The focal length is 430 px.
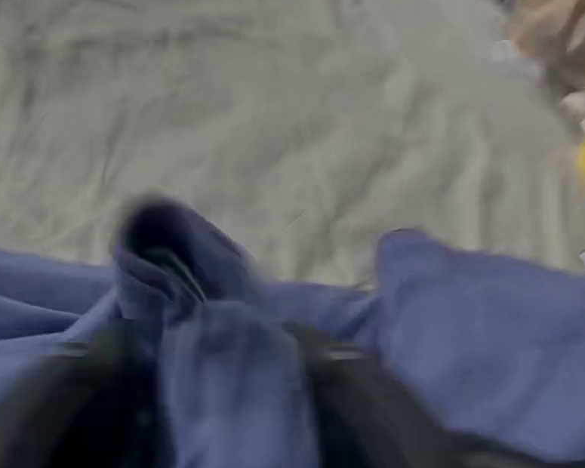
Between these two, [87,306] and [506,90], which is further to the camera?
[506,90]

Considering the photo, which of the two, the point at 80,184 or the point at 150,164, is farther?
the point at 150,164

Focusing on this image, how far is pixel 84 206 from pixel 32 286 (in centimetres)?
4.9

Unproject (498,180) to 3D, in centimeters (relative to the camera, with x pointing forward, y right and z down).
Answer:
(37.7, 19.4, -4.1)

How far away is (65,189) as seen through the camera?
0.546 feet

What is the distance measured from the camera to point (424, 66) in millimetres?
447

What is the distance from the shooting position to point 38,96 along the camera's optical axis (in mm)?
180

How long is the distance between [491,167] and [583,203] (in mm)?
213

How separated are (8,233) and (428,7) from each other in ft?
2.295

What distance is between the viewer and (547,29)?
0.710 metres

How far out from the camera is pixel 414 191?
296 millimetres

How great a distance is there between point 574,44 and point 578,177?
0.369 metres

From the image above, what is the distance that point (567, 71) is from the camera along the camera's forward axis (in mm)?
719

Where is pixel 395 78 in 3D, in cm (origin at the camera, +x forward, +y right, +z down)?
(39.2, 10.4, -14.5)

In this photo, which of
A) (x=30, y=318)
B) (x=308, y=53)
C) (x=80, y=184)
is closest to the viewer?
(x=30, y=318)

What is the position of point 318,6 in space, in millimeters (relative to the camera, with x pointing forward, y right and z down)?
(410, 35, -236)

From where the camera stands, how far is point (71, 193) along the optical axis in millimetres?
167

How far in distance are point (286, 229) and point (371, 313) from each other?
0.061m

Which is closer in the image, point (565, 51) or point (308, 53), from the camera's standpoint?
point (308, 53)

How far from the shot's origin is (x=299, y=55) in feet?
1.065

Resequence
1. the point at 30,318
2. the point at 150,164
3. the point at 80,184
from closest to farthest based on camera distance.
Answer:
1. the point at 30,318
2. the point at 80,184
3. the point at 150,164

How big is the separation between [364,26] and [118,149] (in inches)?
13.70

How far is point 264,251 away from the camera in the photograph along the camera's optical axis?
0.675ft
